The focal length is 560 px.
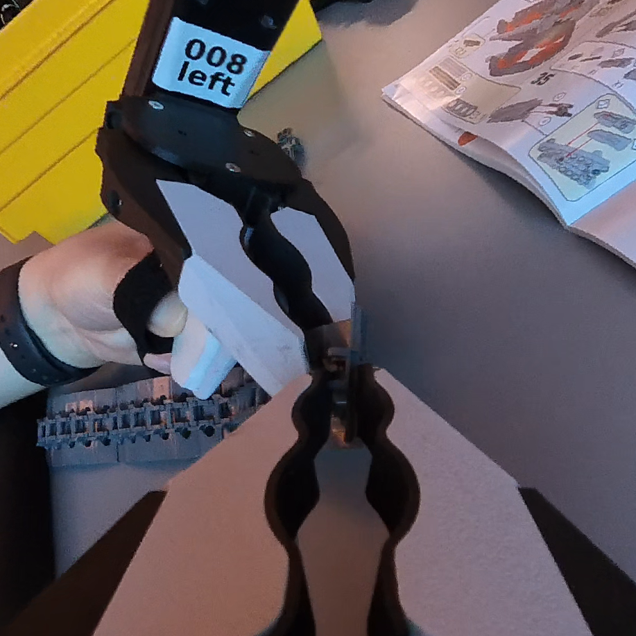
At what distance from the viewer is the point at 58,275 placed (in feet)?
0.870

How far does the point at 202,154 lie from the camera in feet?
0.744

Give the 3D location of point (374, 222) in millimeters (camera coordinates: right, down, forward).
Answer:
(29, -43, 297)

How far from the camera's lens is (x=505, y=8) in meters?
0.358

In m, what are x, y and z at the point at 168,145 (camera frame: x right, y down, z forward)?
(-0.053, -0.057, 0.220)

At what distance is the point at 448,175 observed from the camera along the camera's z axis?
0.291 m

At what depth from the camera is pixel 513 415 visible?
0.612ft

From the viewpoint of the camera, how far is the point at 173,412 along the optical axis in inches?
10.00

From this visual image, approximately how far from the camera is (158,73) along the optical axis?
0.246 metres

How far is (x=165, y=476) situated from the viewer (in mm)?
256

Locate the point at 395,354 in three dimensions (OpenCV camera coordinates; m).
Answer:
(0.033, 0.018, 0.232)

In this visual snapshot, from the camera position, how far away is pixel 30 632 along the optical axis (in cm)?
6.6
